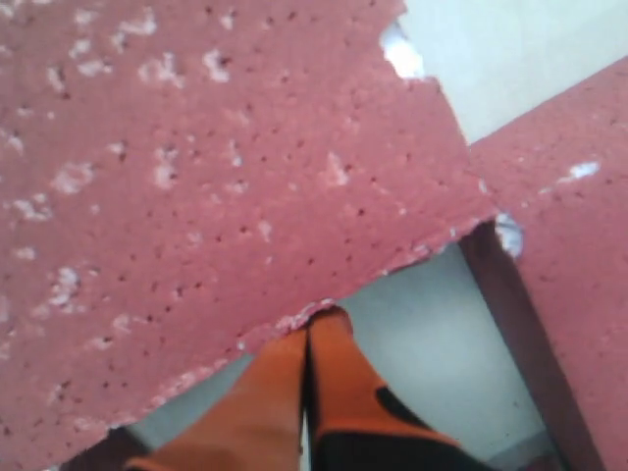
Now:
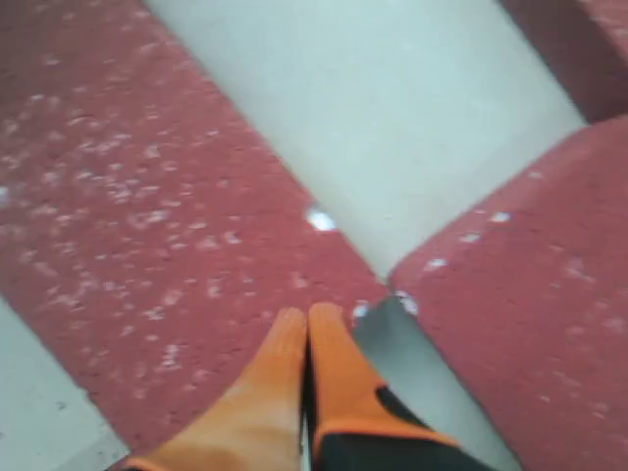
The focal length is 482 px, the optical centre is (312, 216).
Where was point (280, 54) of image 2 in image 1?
out of view
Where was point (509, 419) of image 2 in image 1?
[597, 418]
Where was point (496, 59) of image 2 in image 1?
out of view
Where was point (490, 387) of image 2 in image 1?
[582, 377]
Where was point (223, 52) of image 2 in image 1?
out of view
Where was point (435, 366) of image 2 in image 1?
[463, 314]
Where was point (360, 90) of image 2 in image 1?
out of view
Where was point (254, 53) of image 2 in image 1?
out of view
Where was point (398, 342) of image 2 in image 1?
[419, 283]
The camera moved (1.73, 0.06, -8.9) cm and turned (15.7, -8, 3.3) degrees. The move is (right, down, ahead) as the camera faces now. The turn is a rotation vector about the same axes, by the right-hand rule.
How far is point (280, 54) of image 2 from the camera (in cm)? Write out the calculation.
Match in image 1: out of view, so can't triangulate
Depth ≈ 22.3 cm
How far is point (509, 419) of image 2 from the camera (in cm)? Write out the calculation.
Match in image 1: (597, 418)
Lens distortion: small
Without the rotation = (597, 418) rotated by (-15.7, 8, -3.3) degrees = (784, 611)
Parallax in x = 784 - 509 = 275 px
Pixels from centre = 784 - 312 = 472 px
Depth = (focal length × move right - pixels from centre × move ahead) / parallax = (482 × 1.73 - 472 × (-8.9)) / 275 = (833.86 - (-4200.8)) / 275 = 5034.66 / 275 = 18.3 cm
